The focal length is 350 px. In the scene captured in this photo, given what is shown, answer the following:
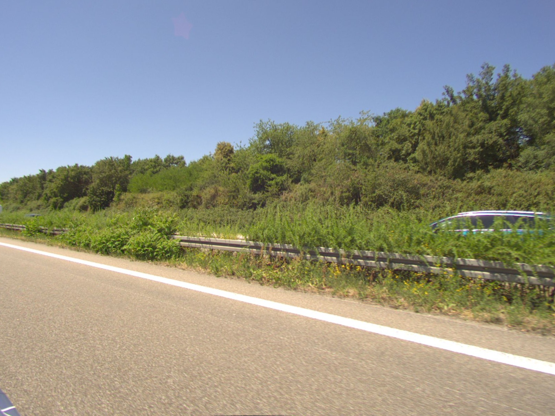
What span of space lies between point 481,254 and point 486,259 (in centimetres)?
11

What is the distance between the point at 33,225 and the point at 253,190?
24799 mm

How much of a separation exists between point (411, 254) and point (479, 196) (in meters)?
23.6

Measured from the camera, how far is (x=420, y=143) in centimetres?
3252

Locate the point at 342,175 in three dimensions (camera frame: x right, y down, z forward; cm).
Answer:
(630, -310, 3408)

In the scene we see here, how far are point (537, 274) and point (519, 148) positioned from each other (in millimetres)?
31839

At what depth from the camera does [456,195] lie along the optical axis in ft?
91.5

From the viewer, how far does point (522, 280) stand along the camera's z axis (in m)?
5.60

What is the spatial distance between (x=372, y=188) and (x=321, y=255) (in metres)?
24.8

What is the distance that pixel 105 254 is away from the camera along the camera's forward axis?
38.9ft

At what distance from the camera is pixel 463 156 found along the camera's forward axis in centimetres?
2848

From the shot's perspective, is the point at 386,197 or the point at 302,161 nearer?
the point at 386,197

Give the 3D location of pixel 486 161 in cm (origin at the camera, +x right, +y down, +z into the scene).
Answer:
(1630, -355, 2830)

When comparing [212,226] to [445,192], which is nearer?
[212,226]

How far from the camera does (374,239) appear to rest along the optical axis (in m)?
7.35

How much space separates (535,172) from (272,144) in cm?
2704

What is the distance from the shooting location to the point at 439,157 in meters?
30.4

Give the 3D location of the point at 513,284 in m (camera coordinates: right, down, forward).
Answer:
(3.73, 1.18, 5.76)

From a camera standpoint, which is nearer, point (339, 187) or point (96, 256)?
point (96, 256)

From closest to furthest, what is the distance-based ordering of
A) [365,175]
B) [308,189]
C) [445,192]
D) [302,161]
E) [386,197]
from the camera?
[445,192], [386,197], [365,175], [308,189], [302,161]

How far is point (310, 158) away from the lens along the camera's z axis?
136 ft

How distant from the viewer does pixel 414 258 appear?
21.0 feet

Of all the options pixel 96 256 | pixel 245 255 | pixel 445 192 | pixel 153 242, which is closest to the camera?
pixel 245 255
